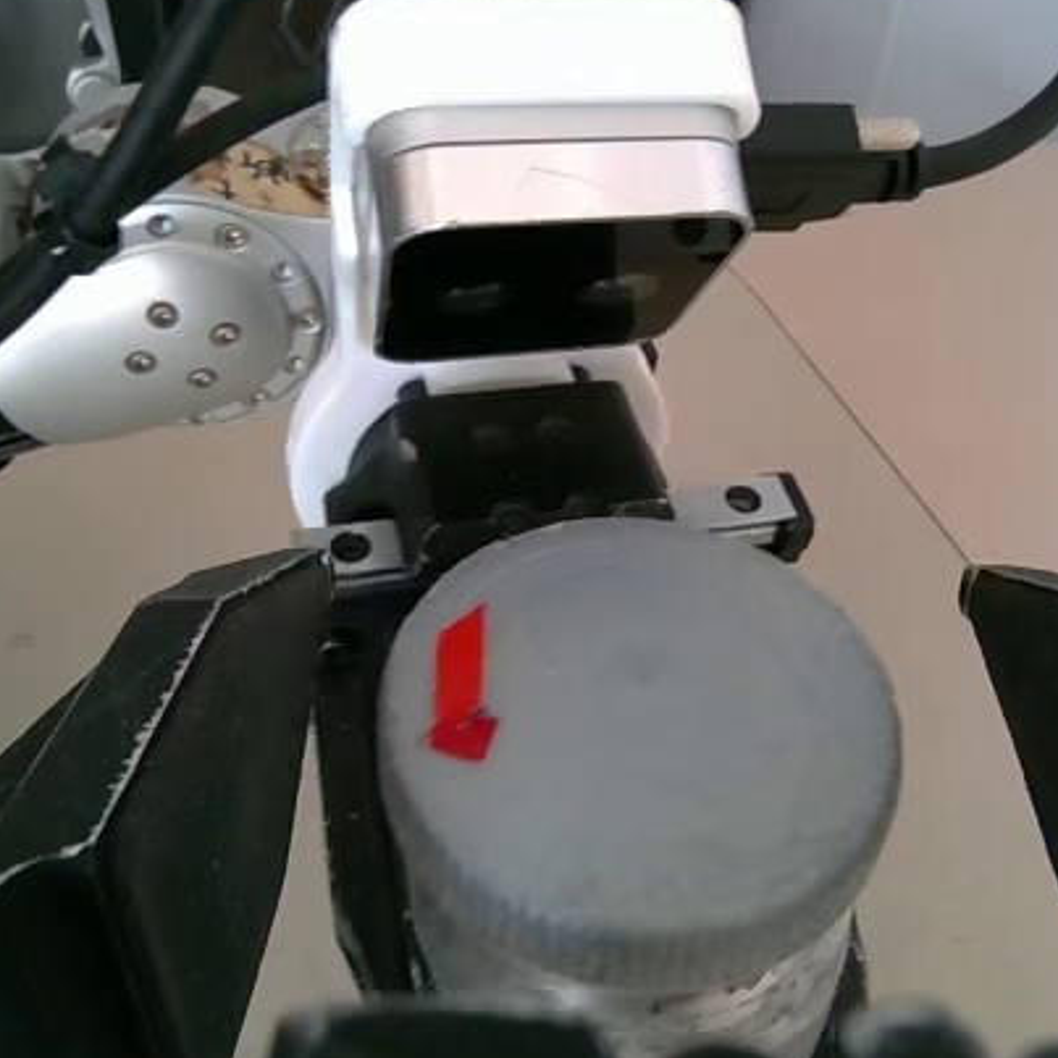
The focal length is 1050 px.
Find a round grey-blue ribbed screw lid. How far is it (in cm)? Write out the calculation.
Position in the image: (636, 762)
Edge pixels: (381, 754), (899, 754)
Size in pixels = 899 - 381 = 518 px
True size ~ 4.6 cm
Distance = focal length * true size / size in pixels = 1050 * 4.6 / 518 = 9.3 cm
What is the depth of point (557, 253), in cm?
11.3
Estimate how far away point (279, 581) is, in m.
0.086
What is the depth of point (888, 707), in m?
0.096
